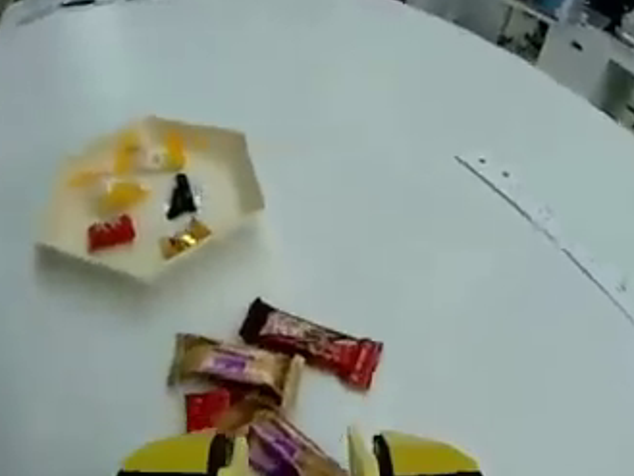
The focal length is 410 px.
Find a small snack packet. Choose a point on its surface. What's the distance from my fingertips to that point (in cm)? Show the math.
Where the fingertips would meet: at (337, 422), depth ~ 12.8 cm
Small snack packet: at (268, 326), depth ~ 27.6 cm
Ahead = object depth - fingertip depth = 27.6 - 12.8 = 14.8 cm
Right of the fingertips ~ -3.5 cm
Down from the fingertips ~ -0.7 cm
Total distance = sqrt(ahead**2 + right**2 + down**2) = sqrt(14.8**2 + (-3.5)**2 + (-0.7)**2) = 15.2 cm
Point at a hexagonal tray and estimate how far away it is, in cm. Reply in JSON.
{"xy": [218, 170], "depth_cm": 39.7}
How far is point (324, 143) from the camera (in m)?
0.458
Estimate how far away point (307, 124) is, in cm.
48.7
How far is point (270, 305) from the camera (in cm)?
30.2
